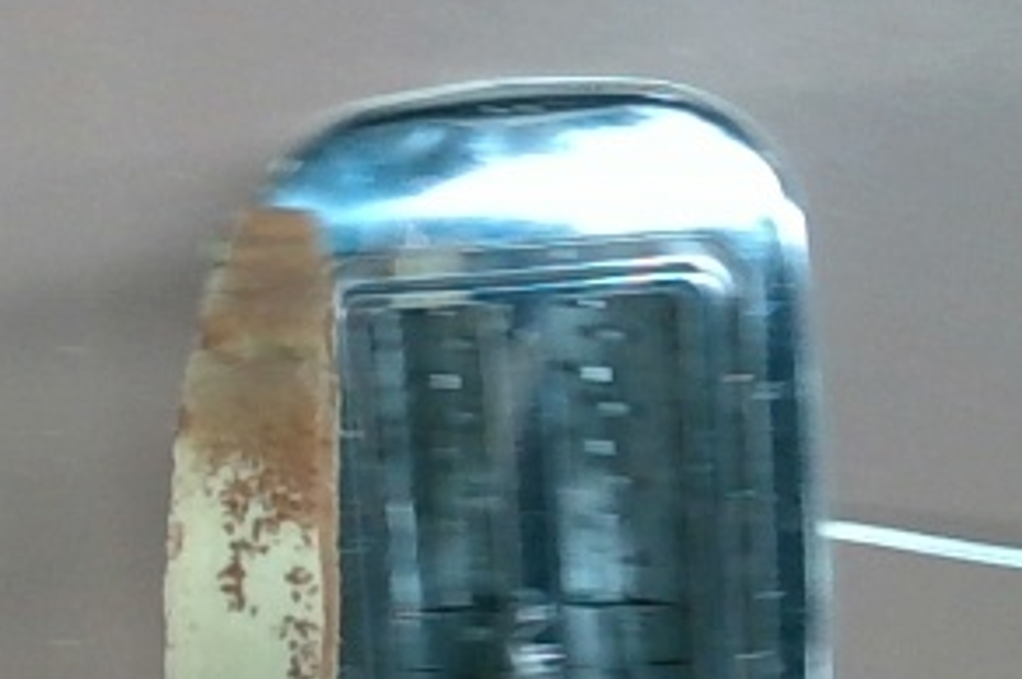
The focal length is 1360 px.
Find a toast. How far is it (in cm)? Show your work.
Pixel: (250, 537)
Edge pixels: (173, 493), (334, 493)
Size in the image = 334 - 173 = 161 px
Actual size ≈ 1.9 cm
Distance from the camera = focal length × actual size / size in the image = 1360 × 1.9 / 161 = 16.0 cm
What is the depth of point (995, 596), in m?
0.527
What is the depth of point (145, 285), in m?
0.559
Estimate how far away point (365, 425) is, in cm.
37.4
